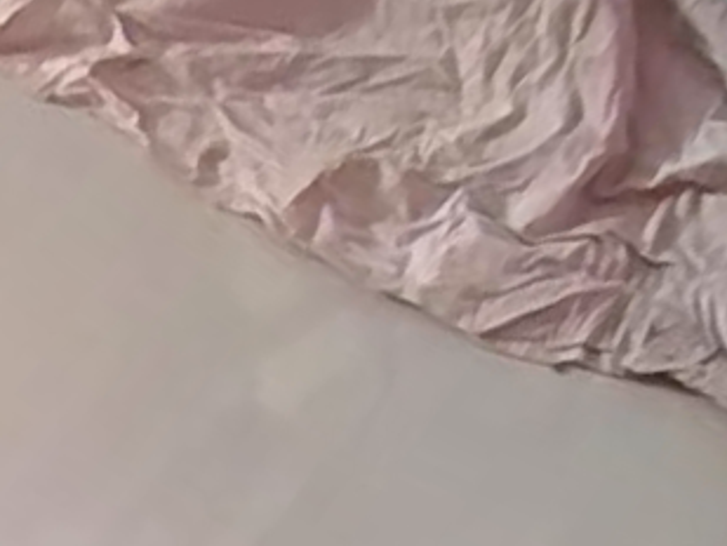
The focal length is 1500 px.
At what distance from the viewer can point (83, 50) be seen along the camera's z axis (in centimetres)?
79.5

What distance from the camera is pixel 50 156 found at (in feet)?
2.453

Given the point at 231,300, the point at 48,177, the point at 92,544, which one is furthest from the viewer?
the point at 48,177

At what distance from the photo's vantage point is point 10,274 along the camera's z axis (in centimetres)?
68.8

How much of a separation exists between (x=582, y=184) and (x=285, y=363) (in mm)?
167

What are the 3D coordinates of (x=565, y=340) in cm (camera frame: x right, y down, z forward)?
(8.6, 2.8, 63.4)

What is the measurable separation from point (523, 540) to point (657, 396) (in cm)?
8.8

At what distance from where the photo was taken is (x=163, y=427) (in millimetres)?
618

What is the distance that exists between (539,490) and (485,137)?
0.197 meters

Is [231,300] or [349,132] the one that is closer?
[231,300]

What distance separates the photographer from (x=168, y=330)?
25.82 inches

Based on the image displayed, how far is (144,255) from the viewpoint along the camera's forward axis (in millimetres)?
696

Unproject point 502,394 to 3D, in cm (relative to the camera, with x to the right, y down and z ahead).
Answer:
(5.8, 5.1, 62.4)

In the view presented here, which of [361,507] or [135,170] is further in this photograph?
[135,170]

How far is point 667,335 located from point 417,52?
248mm

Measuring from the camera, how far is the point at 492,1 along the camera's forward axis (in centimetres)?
77.0

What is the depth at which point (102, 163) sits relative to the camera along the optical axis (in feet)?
2.451

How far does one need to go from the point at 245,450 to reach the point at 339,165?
0.548 ft

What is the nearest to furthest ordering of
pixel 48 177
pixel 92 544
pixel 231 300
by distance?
pixel 92 544 < pixel 231 300 < pixel 48 177

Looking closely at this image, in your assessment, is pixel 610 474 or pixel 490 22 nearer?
pixel 610 474

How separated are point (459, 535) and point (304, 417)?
3.32 inches

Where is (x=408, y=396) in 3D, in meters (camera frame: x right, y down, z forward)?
(0.019, 0.052, 0.625)

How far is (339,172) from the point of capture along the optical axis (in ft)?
2.344
